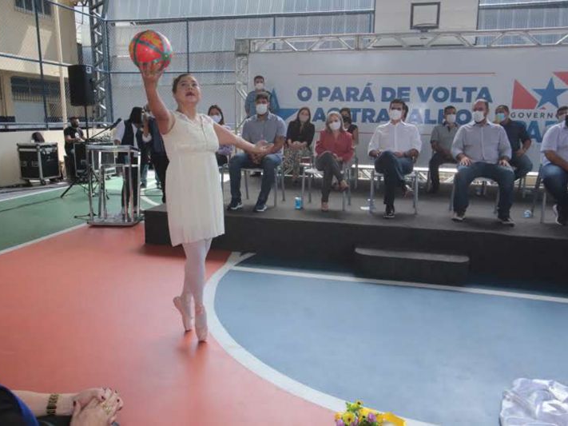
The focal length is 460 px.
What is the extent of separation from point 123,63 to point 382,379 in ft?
39.6

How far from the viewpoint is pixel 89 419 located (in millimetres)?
1318

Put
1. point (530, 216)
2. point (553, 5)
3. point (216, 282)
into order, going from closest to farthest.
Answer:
1. point (216, 282)
2. point (530, 216)
3. point (553, 5)

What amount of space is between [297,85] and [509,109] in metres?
3.18

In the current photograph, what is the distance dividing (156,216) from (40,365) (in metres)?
2.40

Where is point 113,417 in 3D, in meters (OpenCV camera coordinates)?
(-0.52, 0.62, 1.38)

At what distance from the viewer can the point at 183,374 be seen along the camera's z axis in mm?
2453

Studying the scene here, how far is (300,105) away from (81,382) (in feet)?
19.3

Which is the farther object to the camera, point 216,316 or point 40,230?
point 40,230

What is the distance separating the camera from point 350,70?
7197mm

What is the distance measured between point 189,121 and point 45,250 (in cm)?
299

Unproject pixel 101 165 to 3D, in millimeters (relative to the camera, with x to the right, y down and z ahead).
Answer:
(-2206, -568, 5464)

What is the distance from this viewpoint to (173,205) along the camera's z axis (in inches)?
98.6

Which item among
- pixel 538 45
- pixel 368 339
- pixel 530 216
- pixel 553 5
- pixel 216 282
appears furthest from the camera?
pixel 553 5

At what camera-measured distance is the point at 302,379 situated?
2419 mm

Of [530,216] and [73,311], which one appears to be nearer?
[73,311]

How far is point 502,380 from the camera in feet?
8.08

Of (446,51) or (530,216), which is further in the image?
(446,51)

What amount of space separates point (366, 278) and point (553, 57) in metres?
4.82

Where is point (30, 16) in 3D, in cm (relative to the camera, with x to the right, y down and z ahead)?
(-701, -544, 1251)

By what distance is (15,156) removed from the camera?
28.2 ft

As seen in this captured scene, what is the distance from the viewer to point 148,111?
19.5ft

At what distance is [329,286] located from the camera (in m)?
3.78
